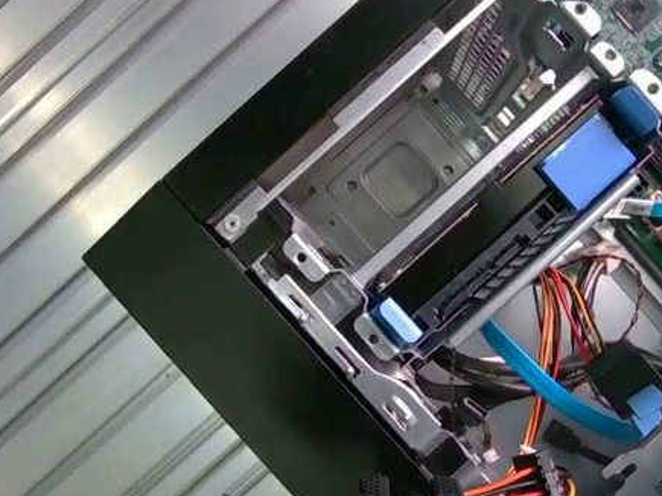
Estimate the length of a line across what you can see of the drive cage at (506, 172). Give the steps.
True span: about 13.7 cm
Edge pixels: (318, 346), (626, 63)
Apparent span = sqrt((626 - 318)^2 + (346 - 63)^2) = 418 px
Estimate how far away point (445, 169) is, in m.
0.35
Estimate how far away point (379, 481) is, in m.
0.15
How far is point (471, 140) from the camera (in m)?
0.35
